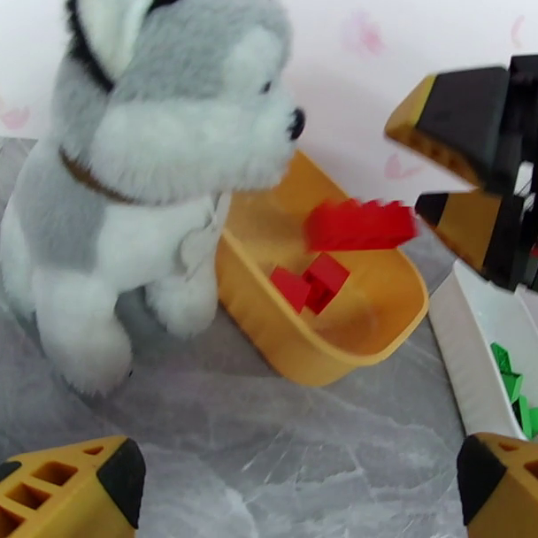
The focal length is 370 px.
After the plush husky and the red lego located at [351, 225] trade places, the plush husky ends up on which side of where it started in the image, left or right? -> Right
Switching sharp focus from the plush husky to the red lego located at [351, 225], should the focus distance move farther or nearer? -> Farther
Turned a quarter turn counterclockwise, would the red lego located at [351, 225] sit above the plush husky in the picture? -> Yes
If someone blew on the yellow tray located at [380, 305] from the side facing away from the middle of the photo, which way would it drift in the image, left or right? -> Left
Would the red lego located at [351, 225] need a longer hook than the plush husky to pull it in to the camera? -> Yes
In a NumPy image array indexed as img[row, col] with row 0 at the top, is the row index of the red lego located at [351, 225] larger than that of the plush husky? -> Yes
